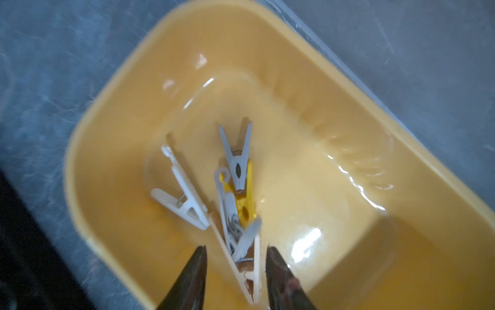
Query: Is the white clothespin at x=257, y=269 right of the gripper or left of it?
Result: right
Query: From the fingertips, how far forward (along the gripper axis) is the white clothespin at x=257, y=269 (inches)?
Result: 1.1 inches
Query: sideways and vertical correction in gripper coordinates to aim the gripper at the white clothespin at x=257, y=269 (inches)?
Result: 0.6 inches to the right and 2.3 inches down
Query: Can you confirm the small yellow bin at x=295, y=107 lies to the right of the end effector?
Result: yep
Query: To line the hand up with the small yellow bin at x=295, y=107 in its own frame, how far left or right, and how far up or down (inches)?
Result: 1.8 inches to the right and 2.2 inches up
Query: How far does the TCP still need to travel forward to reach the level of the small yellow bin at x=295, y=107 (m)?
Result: 0.086 meters
